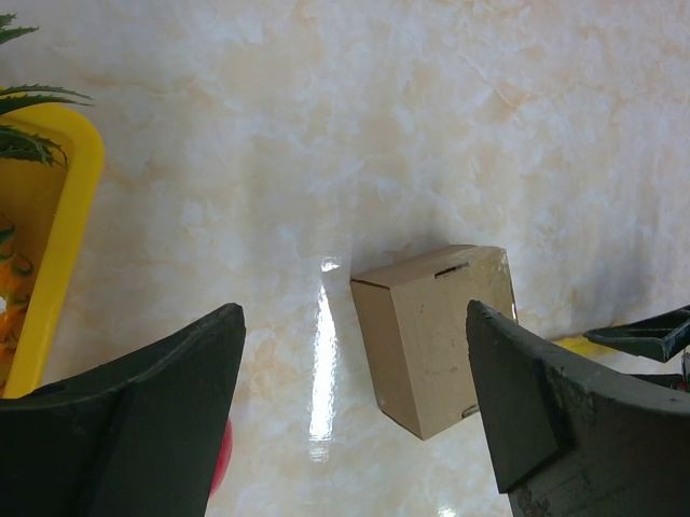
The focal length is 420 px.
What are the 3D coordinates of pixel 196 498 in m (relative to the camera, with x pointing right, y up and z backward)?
(-0.039, -0.061, -0.106)

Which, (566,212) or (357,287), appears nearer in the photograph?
(357,287)

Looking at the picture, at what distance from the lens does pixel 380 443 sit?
0.343 metres

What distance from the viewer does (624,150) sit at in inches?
18.10

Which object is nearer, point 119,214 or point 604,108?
point 119,214

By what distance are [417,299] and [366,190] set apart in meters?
0.099

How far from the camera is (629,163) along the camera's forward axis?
46.4 centimetres

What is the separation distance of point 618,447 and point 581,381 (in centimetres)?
1.8

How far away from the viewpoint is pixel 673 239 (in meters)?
0.508

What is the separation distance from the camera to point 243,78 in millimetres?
282

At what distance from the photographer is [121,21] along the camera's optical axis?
0.821 ft

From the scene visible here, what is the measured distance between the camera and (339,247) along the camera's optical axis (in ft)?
1.045

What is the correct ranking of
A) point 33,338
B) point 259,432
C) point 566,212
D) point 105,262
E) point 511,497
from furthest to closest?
1. point 566,212
2. point 259,432
3. point 105,262
4. point 33,338
5. point 511,497

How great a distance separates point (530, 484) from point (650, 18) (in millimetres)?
575

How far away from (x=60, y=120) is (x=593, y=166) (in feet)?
1.512

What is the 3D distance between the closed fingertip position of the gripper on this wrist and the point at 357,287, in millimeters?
164

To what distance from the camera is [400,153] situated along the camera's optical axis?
13.29 inches

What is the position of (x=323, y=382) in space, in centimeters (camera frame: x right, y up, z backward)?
(-2.0, -9.4, -31.8)

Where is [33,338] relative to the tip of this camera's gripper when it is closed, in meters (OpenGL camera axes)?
(-0.143, -0.017, -0.038)

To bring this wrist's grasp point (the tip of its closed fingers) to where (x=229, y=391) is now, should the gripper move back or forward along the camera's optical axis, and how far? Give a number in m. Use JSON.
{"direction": "back", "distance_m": 0.019}

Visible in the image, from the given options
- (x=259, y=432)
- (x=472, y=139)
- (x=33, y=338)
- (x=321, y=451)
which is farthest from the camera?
(x=472, y=139)

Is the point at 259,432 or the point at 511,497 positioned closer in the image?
the point at 511,497

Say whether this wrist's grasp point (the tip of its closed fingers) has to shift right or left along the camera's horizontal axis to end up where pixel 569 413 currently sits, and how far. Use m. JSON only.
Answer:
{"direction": "right", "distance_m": 0.039}

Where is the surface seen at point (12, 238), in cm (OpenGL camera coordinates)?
(-15.3, 0.9, -18.8)

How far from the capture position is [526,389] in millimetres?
94

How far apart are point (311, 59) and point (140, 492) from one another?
0.292 metres

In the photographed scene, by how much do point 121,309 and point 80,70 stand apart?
143mm
